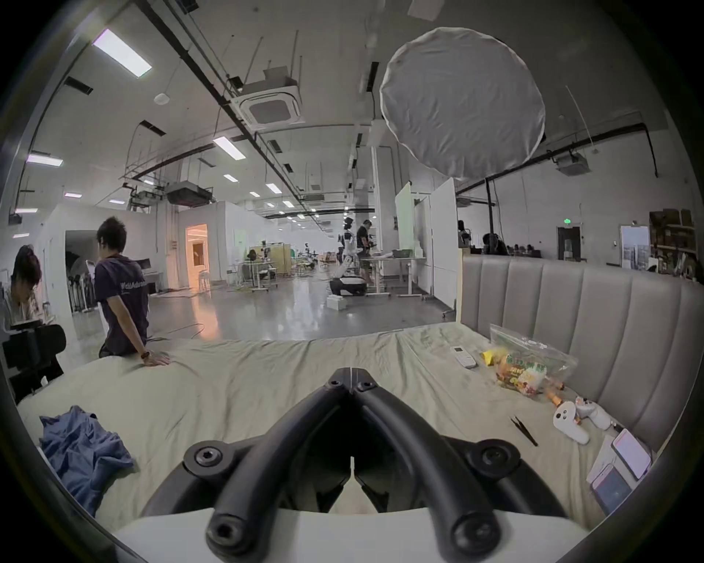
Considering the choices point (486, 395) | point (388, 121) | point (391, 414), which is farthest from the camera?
point (388, 121)

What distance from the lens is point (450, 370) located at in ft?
1.954

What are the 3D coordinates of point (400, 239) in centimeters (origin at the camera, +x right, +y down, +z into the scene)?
(105.3, -92.7, 445.6)

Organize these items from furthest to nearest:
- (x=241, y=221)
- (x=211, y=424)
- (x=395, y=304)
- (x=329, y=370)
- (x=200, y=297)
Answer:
(x=241, y=221), (x=200, y=297), (x=395, y=304), (x=329, y=370), (x=211, y=424)

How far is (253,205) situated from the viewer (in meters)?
7.012

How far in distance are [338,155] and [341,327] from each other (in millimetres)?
6332

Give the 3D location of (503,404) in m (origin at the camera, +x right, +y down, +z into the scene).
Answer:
(0.393, 0.319, 0.383)

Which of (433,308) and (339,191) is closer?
(433,308)

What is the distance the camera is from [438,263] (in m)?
3.103

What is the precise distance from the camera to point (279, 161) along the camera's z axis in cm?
640.5

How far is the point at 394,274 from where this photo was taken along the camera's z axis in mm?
5428

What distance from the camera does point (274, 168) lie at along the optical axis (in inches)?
209.29

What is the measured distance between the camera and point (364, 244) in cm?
410.4

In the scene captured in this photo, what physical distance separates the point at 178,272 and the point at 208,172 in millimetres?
3708

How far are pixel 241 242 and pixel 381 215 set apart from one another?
494.0 cm

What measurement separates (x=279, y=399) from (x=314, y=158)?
25.082ft

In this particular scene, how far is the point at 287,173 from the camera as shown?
685.9cm

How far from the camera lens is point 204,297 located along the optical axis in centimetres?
453.7

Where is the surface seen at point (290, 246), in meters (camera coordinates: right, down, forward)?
(-2.081, -1.183, 6.691)

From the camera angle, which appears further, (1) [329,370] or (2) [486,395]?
(1) [329,370]

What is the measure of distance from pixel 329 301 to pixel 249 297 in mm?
2344

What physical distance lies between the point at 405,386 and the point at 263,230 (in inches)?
300.70
